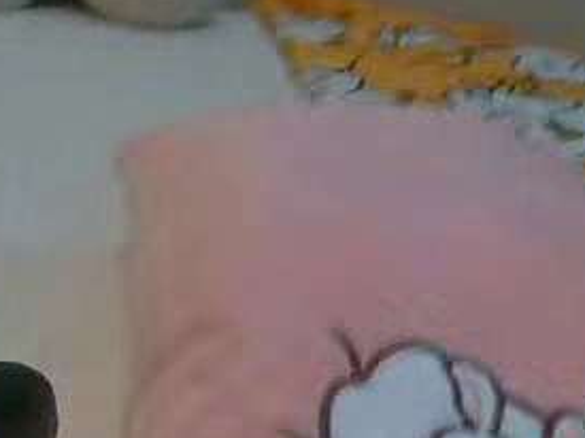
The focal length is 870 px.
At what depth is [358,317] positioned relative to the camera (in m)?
0.269

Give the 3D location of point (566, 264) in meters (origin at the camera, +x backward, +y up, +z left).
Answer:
(-0.317, -0.017, -0.098)

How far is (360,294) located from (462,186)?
10.1cm

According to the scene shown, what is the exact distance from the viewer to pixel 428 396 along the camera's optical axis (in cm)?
24.3

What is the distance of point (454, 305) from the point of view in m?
0.279

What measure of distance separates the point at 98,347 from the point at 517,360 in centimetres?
25.3

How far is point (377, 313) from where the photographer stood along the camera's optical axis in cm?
27.2

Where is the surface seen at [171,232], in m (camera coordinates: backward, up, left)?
(-0.351, -0.006, 0.049)

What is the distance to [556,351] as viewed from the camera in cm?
26.8

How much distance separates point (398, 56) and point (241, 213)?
0.866m

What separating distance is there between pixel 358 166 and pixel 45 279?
232 millimetres

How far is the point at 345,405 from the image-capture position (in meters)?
0.238

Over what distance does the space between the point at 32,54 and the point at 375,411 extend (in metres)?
0.809

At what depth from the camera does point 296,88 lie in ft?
3.152

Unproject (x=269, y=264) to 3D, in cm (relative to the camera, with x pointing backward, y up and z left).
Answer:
(-29.4, -1.6, 0.8)

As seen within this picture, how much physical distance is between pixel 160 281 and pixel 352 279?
0.078 meters

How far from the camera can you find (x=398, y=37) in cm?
125.3

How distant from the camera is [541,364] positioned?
0.857ft
